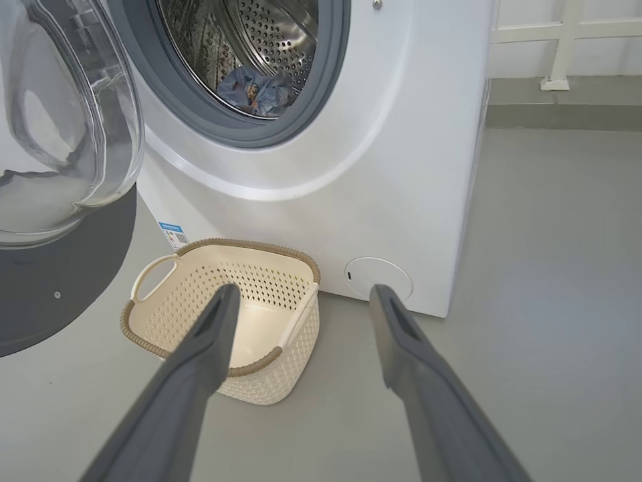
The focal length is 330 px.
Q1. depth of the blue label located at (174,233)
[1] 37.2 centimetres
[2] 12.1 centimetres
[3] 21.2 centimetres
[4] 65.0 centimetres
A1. [4] 65.0 centimetres

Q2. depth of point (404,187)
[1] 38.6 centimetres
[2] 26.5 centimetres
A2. [1] 38.6 centimetres

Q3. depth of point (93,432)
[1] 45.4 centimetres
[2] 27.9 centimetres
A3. [1] 45.4 centimetres

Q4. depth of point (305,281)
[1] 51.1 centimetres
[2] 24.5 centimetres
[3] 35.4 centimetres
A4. [1] 51.1 centimetres

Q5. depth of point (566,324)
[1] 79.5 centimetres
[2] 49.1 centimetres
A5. [2] 49.1 centimetres

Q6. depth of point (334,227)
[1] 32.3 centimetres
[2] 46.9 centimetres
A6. [2] 46.9 centimetres

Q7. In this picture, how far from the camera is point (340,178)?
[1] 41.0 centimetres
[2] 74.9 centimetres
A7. [1] 41.0 centimetres

